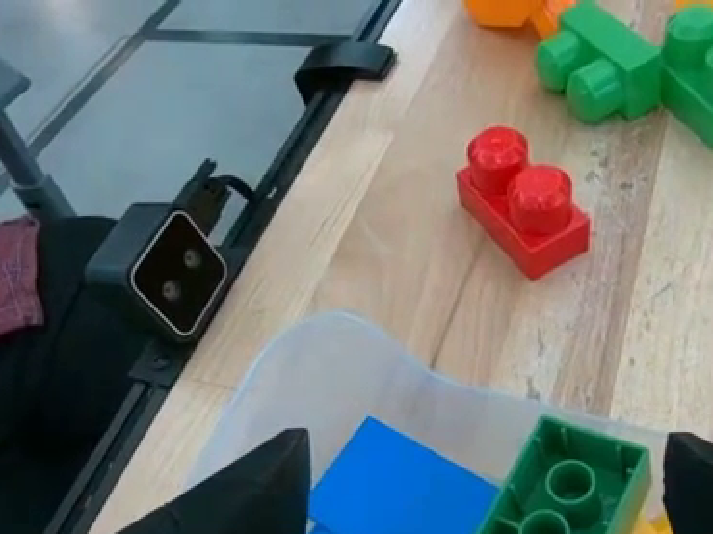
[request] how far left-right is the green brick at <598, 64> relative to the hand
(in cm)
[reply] 6.9 cm right
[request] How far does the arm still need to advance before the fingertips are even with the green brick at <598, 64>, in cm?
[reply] 23.4 cm
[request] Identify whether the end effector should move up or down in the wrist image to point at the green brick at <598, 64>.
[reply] up
